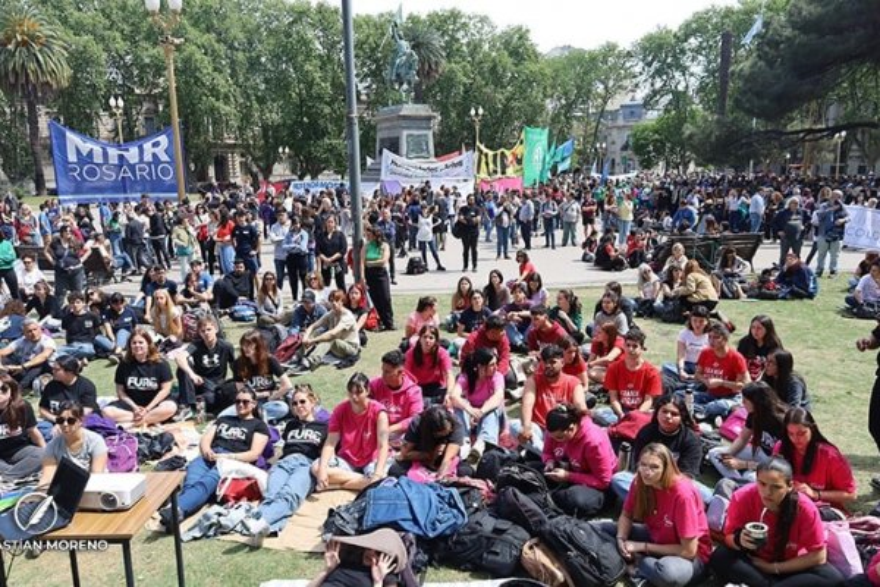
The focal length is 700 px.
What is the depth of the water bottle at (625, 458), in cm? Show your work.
Edges: (625, 441), (623, 471)
Real size ≈ 23.8 cm
Size in pixels = √((625 − 623)² + (471 − 441)²) = 30 px
Distance = focal length × real size / size in pixels = 700 × 23.8 / 30 = 555.3 cm
